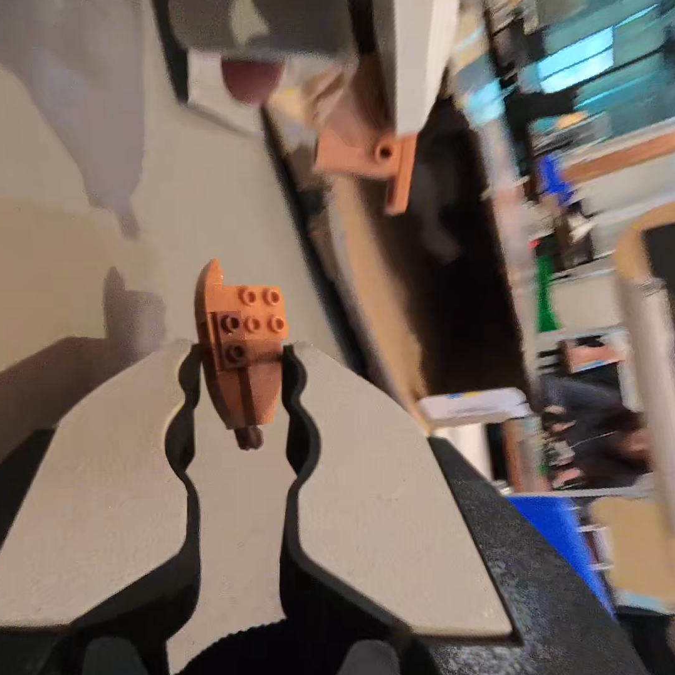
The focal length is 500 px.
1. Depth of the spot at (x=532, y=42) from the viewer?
About 446.3 cm
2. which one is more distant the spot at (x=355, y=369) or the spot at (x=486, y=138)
The spot at (x=486, y=138)
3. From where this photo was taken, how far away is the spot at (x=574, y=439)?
About 217.1 cm
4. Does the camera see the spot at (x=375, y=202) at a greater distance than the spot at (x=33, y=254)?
Yep
